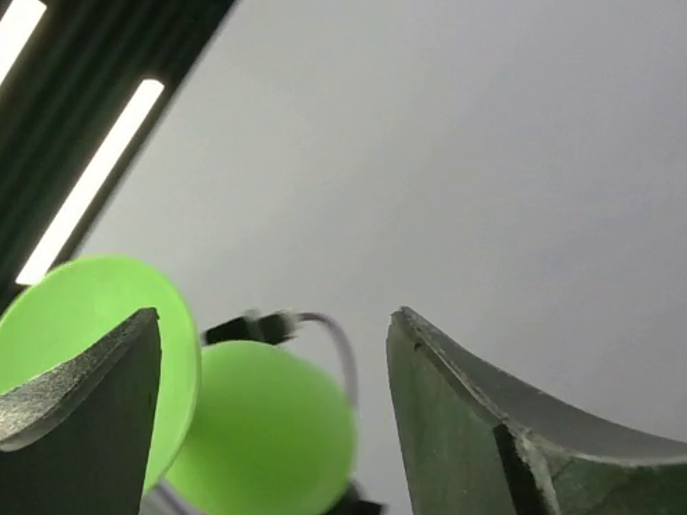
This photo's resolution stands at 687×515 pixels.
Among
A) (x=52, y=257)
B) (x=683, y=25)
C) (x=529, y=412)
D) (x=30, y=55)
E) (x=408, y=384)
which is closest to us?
(x=529, y=412)

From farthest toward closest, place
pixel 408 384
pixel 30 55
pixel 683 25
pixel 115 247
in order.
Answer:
1. pixel 30 55
2. pixel 115 247
3. pixel 683 25
4. pixel 408 384

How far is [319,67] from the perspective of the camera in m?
0.821

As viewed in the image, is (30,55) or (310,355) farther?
(30,55)

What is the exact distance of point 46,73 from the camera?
2055 mm

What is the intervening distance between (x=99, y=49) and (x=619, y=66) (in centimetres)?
201.4

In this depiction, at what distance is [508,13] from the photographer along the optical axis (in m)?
0.785

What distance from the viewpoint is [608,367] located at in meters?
0.767

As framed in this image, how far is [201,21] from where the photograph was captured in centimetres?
267.8

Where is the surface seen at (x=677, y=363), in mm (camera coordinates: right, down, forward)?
(392, 125, 756)

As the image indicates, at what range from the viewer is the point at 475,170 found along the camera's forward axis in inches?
31.13

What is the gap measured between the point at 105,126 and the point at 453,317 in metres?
2.181

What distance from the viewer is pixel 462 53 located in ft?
2.604

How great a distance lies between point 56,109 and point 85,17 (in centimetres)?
36.8

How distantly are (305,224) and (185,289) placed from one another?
199 millimetres

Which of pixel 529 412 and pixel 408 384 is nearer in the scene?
pixel 529 412

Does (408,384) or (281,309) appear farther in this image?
(281,309)

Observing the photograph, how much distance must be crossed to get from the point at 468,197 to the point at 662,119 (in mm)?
240

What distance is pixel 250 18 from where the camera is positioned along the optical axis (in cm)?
83.6

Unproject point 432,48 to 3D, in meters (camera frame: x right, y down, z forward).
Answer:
(0.113, -0.273, 0.799)

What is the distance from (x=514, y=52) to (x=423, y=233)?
255 millimetres

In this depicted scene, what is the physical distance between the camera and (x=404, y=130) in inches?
31.68

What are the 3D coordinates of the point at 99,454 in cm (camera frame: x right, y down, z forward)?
(-3.9, 3.2, 9.4)
